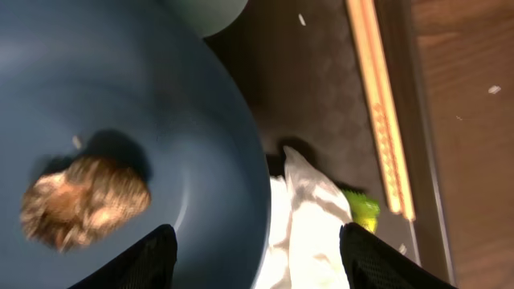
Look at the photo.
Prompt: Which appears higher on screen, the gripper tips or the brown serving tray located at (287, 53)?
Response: The brown serving tray located at (287, 53).

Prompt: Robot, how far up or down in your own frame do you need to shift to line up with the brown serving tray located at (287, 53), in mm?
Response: Up: 53 mm.

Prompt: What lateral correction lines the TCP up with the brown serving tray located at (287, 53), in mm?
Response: Right: 17 mm.

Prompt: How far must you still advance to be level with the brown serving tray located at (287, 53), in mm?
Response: Approximately 89 mm.

